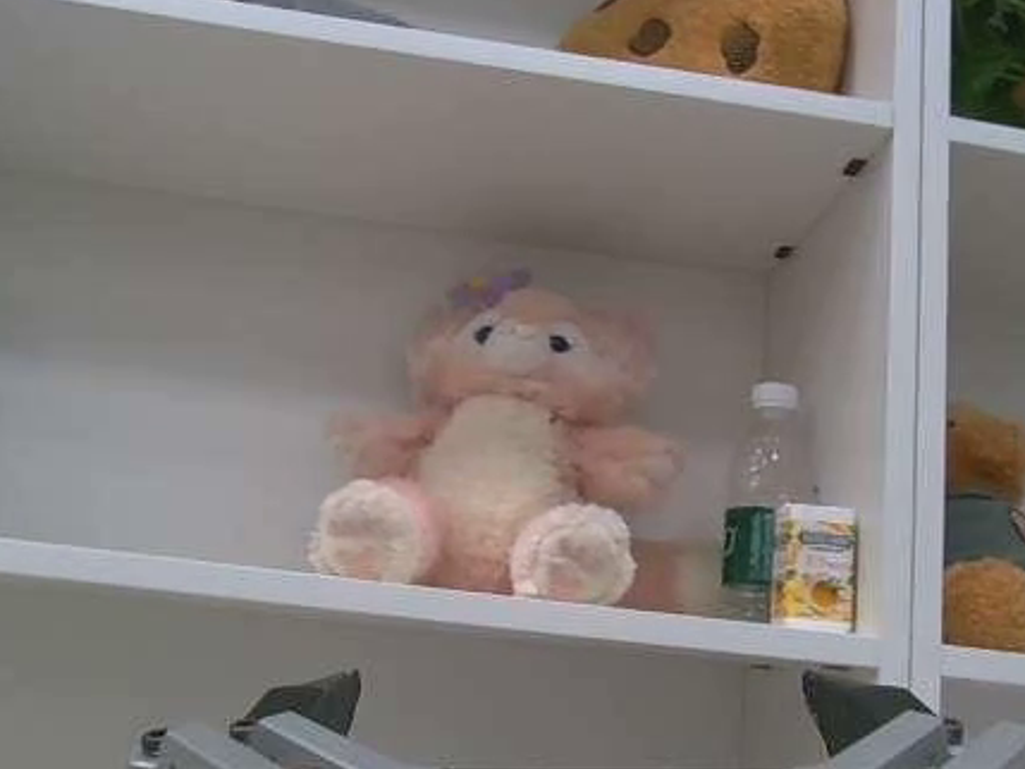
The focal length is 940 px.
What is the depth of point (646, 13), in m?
0.74
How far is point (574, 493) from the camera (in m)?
0.66
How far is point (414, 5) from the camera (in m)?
0.85
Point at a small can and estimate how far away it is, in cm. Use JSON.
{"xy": [813, 538], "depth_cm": 57.8}
